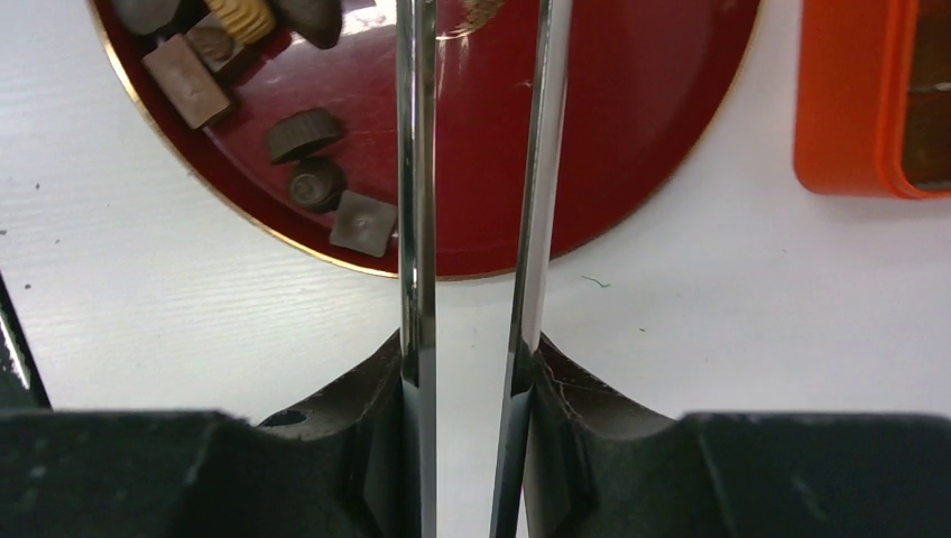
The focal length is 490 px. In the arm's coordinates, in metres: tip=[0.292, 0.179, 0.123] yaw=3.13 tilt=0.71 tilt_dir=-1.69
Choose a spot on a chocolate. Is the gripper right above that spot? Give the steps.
Chocolate: pixel (190, 86)
Going straight down, the gripper lands at: (453, 273)
Error right in the image ≈ -0.118 m
Error up in the image ≈ 0.087 m
Image right, in the arm's axes = (cos(yaw), sin(yaw)) = (cos(3.13), sin(3.13)) = (-1.000, 0.012)
Image up, in the arm's axes = (-sin(yaw), cos(yaw)) = (-0.012, -1.000)
Move = error right × image right + error up × image up = -0.118 × (-1.000, 0.012) + 0.087 × (-0.012, -1.000) = (0.117, -0.088) m
Goal = tip + move = (0.292, 0.179) + (0.117, -0.088) = (0.409, 0.091) m
Distance to move = √(0.117² + (-0.088)²) = 0.146 m
Lined up (within 0.02 m)? 0.146 ≥ 0.02, so no
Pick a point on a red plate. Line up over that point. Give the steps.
Red plate: pixel (658, 49)
Going straight down, the gripper lands at: (453, 273)
Error right in the image ≈ 0.106 m
Error up in the image ≈ 0.109 m
Image right, in the arm's axes = (cos(yaw), sin(yaw)) = (cos(3.13), sin(3.13)) = (-1.000, 0.012)
Image up, in the arm's axes = (-sin(yaw), cos(yaw)) = (-0.012, -1.000)
Move = error right × image right + error up × image up = 0.106 × (-1.000, 0.012) + 0.109 × (-0.012, -1.000) = (-0.107, -0.108) m
Goal = tip + move = (0.292, 0.179) + (-0.107, -0.108) = (0.185, 0.071) m
Distance to move = √((-0.107)² + (-0.108)²) = 0.152 m
Lined up before the move (within 0.02 m)? 0.152 ≥ 0.02, so no
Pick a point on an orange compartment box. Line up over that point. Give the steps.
Orange compartment box: pixel (873, 122)
Going straight down, the gripper lands at: (453, 273)
Error right in the image ≈ 0.185 m
Error up in the image ≈ 0.069 m
Image right, in the arm's axes = (cos(yaw), sin(yaw)) = (cos(3.13), sin(3.13)) = (-1.000, 0.012)
Image up, in the arm's axes = (-sin(yaw), cos(yaw)) = (-0.012, -1.000)
Move = error right × image right + error up × image up = 0.185 × (-1.000, 0.012) + 0.069 × (-0.012, -1.000) = (-0.186, -0.067) m
Goal = tip + move = (0.292, 0.179) + (-0.186, -0.067) = (0.106, 0.112) m
Distance to move = √((-0.186)² + (-0.067)²) = 0.198 m
Lined up before the move (within 0.02 m)? 0.198 ≥ 0.02, so no
